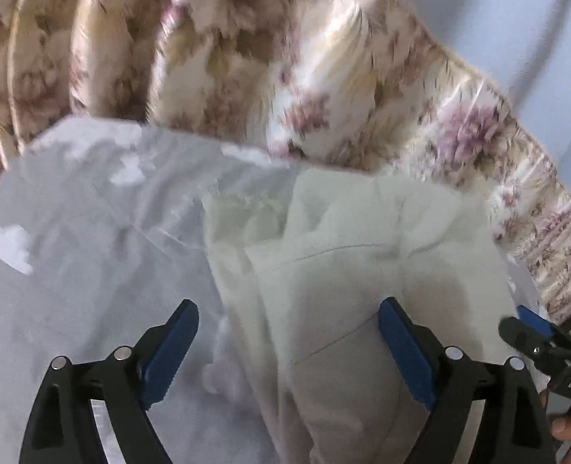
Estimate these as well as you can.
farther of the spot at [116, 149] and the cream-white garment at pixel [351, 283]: The spot at [116, 149].
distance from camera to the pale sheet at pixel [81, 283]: 12.2 centimetres.
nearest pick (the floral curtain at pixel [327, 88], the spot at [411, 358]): The spot at [411, 358].
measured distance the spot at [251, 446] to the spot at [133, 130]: 32.6 centimetres.
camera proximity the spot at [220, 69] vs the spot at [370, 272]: The spot at [370, 272].
